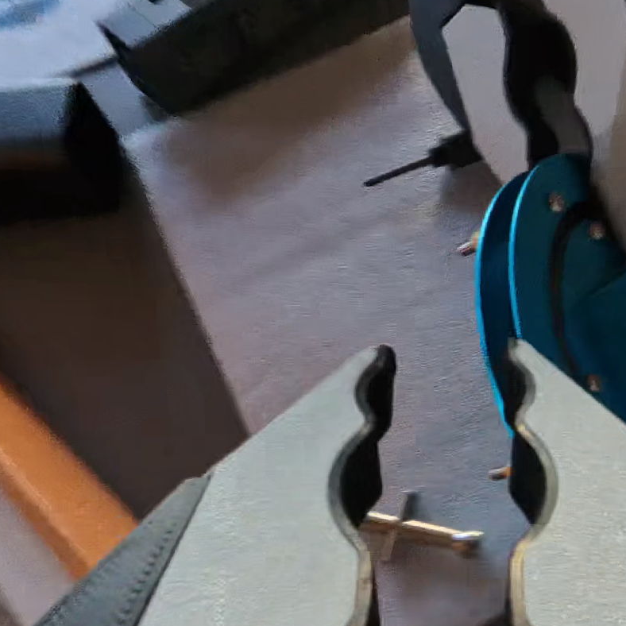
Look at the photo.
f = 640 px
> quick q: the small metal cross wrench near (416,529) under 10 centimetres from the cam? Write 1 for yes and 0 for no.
0
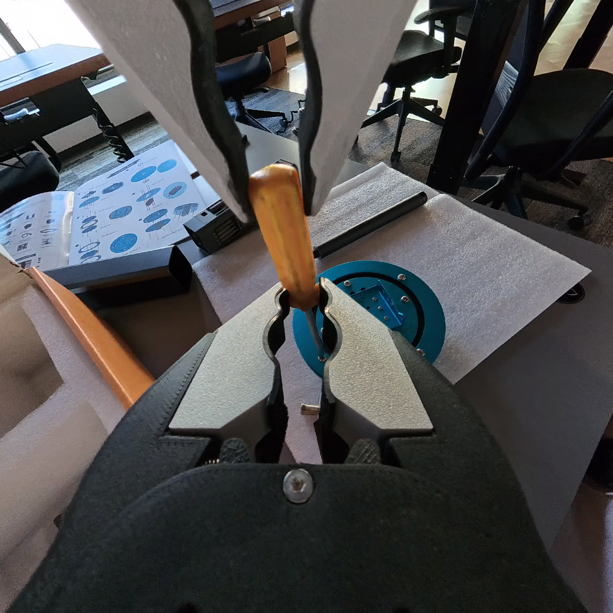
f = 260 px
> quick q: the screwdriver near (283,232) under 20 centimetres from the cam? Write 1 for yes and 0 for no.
1
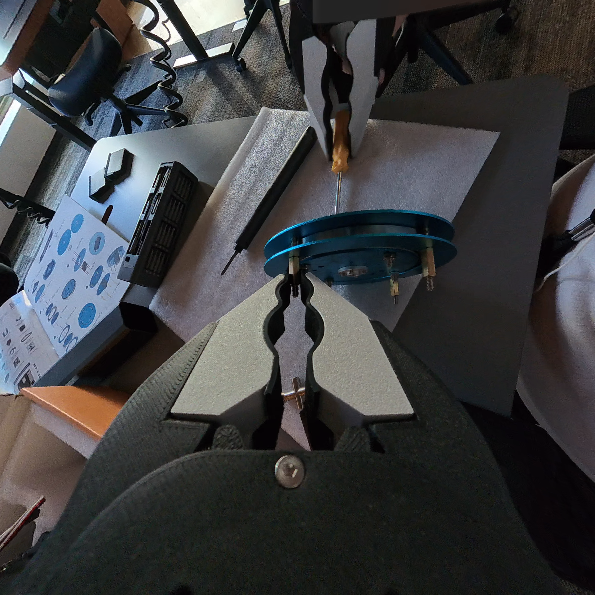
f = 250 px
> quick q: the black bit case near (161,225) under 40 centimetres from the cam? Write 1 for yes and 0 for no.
1
